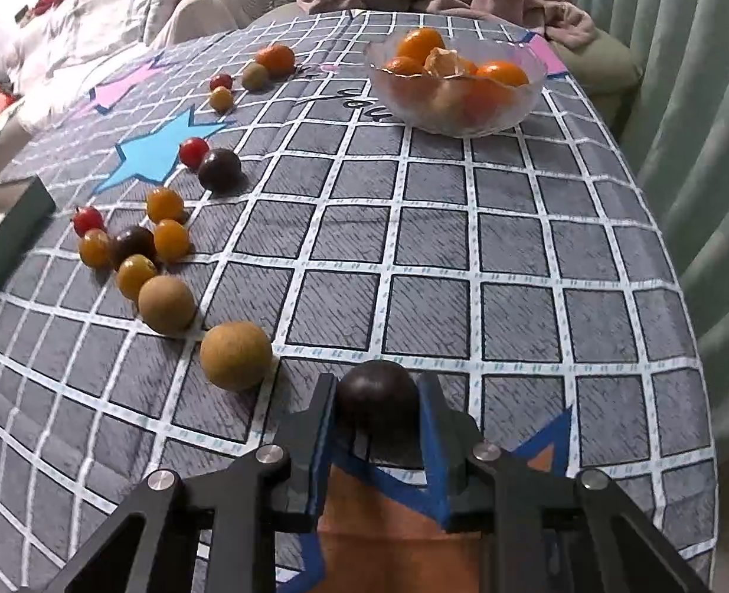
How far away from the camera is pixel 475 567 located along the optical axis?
0.090 m

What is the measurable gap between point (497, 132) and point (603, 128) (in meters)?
0.100

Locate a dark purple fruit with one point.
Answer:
(379, 397)

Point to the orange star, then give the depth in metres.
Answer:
(414, 570), 0.092 metres

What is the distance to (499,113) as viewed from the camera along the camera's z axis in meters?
0.187

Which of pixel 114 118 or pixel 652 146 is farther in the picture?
pixel 652 146

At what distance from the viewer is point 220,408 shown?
0.421ft

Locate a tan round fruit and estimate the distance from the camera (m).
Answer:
(235, 355), 0.119 m

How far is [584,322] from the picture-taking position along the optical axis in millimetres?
136

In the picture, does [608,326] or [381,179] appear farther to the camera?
[381,179]

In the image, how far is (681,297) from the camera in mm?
133

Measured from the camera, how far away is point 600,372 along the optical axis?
12.3 centimetres

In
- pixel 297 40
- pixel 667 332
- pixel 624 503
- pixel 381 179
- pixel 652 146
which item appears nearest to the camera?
pixel 624 503

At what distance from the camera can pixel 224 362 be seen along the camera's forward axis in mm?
118

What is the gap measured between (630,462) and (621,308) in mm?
71

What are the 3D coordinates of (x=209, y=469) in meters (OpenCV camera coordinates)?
(-0.058, 0.064, 0.115)

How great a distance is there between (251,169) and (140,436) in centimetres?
16.4

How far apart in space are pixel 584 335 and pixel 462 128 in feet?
0.469

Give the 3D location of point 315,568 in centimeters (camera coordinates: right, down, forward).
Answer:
(-1.7, 8.9, 9.4)

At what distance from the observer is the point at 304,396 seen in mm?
129
